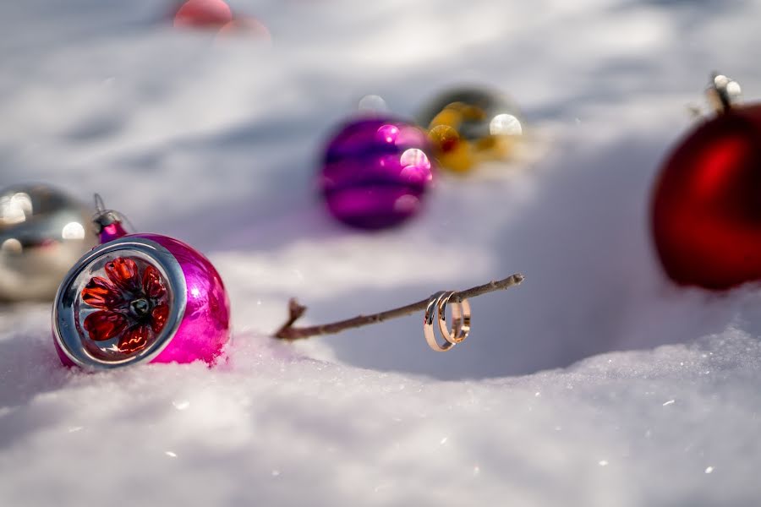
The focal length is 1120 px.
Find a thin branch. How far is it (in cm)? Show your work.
Position in the image: (380, 316)
Edge pixels: (275, 333), (522, 280)
Apparent size = sqrt((522 - 275)^2 + (333 - 280)^2) = 253 px
Real size ≈ 9.4 cm
Distance from the camera = focal length * real size / apparent size = 1120 * 9.4 / 253 = 41.6 cm
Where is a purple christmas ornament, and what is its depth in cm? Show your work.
Position in the image: (139, 302)
Edge pixels: (54, 305), (228, 302)
Apparent size = sqrt((228 - 54)^2 + (305 - 302)^2) = 174 px
Real size ≈ 5.9 cm
Distance from the camera = focal length * real size / apparent size = 1120 * 5.9 / 174 = 38.0 cm
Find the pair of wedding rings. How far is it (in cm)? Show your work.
Position in the image: (441, 318)
Edge pixels: (443, 351), (449, 291)
Apparent size = sqrt((449 - 443)^2 + (351 - 291)^2) = 60 px
Real size ≈ 2.1 cm
Distance from the camera = focal length * real size / apparent size = 1120 * 2.1 / 60 = 39.2 cm
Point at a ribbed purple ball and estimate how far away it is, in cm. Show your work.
Position in the image: (375, 172)
Edge pixels: (336, 217), (417, 128)
Apparent size = sqrt((417 - 336)^2 + (217 - 128)^2) = 120 px
Real size ≈ 5.7 cm
Distance from the camera = focal length * real size / apparent size = 1120 * 5.7 / 120 = 53.2 cm
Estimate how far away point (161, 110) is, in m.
0.67
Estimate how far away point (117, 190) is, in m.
0.58
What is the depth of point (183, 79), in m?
0.69
